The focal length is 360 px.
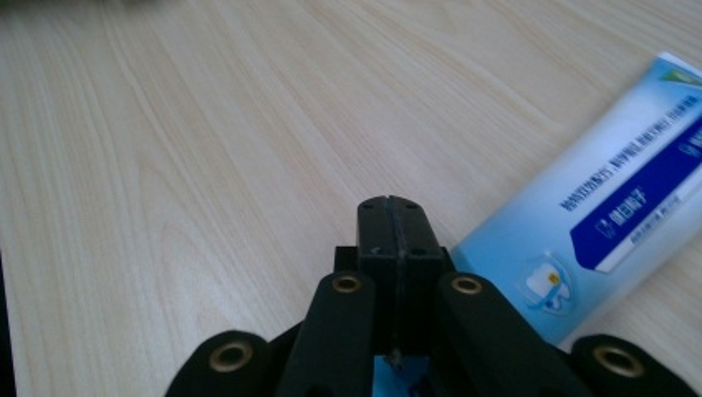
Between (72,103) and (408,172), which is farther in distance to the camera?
(72,103)

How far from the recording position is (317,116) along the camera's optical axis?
17.3 centimetres

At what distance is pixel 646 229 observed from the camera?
0.367 ft

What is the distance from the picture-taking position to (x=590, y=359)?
5.3 centimetres

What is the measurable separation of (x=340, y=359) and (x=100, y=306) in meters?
0.133

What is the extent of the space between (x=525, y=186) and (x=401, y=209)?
0.070 m

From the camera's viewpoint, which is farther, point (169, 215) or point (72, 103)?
point (72, 103)

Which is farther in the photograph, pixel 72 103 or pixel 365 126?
pixel 72 103

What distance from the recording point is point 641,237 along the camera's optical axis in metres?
0.112

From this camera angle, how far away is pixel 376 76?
180 mm

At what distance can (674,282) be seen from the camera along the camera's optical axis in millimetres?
118

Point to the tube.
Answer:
(611, 215)

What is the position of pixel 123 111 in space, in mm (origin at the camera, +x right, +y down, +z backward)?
(-123, -47, -194)

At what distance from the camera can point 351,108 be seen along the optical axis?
0.173 metres

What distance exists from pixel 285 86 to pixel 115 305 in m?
0.124

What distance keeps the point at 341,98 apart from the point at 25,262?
0.158 m

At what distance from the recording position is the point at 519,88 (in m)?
0.165

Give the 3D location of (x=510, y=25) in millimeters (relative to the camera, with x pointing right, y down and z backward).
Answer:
(83, -90, -185)
